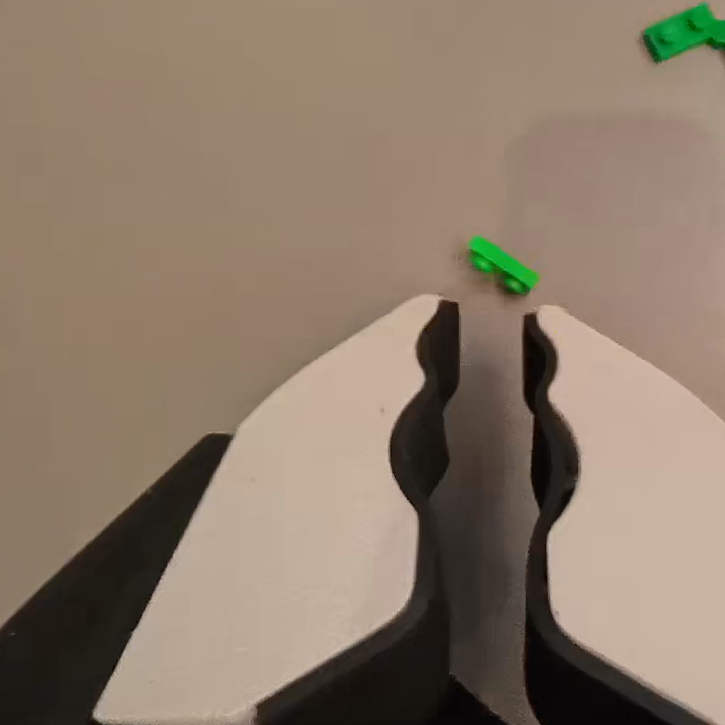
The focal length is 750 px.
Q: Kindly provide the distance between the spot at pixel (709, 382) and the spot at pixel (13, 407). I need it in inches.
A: 5.8 inches.
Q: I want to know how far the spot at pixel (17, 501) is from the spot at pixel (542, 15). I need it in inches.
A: 6.1 inches.
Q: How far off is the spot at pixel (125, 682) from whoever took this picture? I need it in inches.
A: 2.7 inches.
